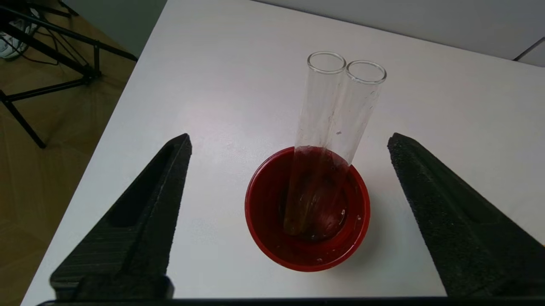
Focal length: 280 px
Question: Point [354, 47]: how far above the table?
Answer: About 0.0 in.

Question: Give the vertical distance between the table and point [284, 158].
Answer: About 3.4 in.

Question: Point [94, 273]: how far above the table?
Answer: About 8.6 in.

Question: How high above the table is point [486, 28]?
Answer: About 1.4 in.

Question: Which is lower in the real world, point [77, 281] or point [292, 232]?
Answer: Point [292, 232].

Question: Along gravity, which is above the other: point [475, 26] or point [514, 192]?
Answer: Point [475, 26].

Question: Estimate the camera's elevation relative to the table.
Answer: About 10.9 in.

